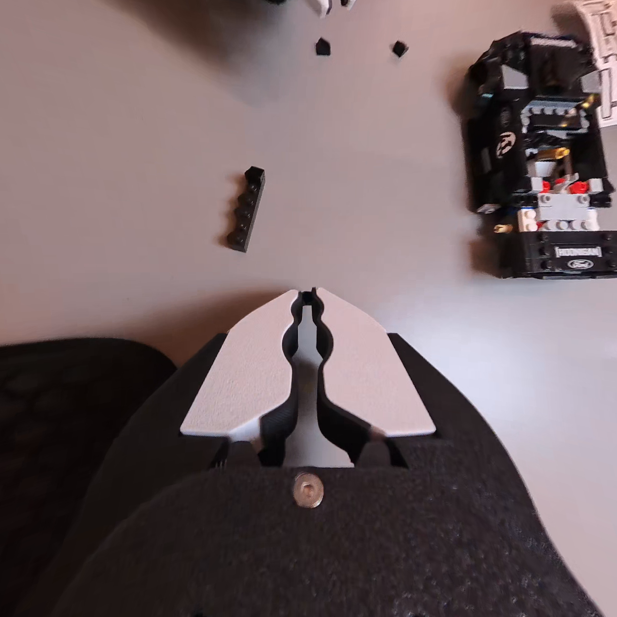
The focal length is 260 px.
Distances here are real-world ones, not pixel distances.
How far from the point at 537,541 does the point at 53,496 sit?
177 mm

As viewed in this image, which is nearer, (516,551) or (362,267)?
(516,551)

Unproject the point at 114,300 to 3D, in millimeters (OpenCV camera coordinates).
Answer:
(-110, -4, 147)

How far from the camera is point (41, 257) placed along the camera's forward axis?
14.6 centimetres

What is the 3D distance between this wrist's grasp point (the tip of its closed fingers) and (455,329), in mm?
99

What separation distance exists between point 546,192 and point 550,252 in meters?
0.047

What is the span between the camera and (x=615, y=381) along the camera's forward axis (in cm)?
17.1

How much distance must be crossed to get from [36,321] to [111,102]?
5.42 inches

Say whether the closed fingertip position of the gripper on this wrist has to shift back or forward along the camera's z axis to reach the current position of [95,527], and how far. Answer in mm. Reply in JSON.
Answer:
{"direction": "back", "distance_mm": 96}

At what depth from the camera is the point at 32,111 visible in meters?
0.154

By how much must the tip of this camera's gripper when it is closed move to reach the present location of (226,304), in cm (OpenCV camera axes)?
(-4.9, 0.6, 0.9)

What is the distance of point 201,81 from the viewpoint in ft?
0.544

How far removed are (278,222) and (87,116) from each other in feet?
0.428

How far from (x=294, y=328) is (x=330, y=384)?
3.1 centimetres

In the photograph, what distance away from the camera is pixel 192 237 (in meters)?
0.155

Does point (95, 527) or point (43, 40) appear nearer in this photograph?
point (95, 527)

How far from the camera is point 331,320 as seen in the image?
10.3 cm

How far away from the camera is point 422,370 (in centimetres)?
8.0

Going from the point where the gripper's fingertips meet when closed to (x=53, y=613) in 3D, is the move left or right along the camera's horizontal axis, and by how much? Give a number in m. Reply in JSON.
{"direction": "left", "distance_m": 0.036}

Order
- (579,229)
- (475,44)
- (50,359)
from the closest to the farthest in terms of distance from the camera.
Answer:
1. (50,359)
2. (579,229)
3. (475,44)

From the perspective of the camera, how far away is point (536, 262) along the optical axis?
14.5 centimetres

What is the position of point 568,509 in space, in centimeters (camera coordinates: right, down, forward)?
(16.0, 12.4, 16.0)

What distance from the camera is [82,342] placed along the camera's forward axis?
135 mm

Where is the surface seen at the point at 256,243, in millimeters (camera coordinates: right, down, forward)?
(-32, -40, 159)

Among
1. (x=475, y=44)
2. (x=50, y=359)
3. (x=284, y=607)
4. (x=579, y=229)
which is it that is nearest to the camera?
(x=284, y=607)

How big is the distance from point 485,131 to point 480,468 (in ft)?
0.678

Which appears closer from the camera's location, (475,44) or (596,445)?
(596,445)
